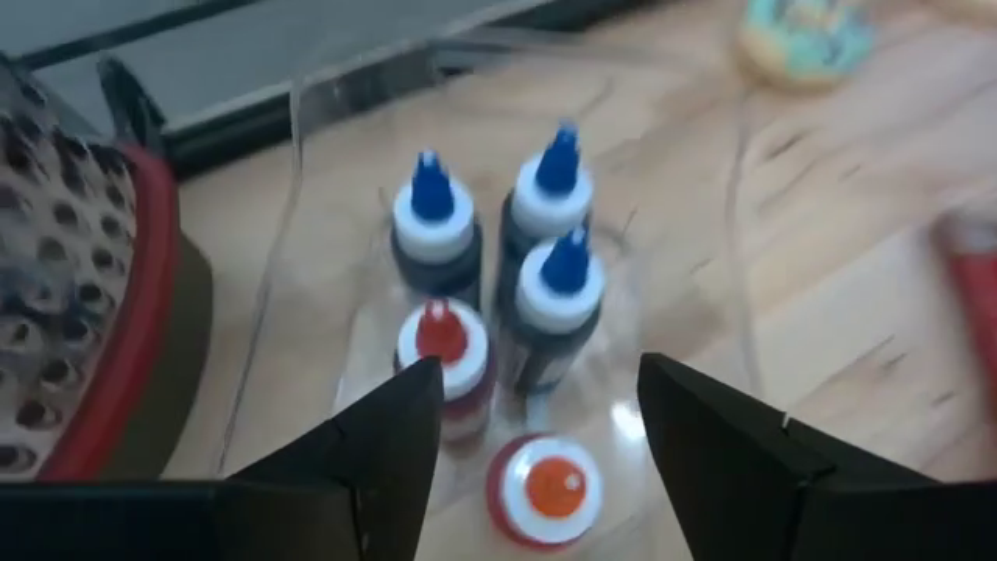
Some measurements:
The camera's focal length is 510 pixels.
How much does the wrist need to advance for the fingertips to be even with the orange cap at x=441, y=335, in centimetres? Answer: 3.6 centimetres more.
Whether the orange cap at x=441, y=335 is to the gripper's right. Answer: no
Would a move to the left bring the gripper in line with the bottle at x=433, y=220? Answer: yes
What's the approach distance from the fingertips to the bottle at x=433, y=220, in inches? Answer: 2.7 inches ahead.
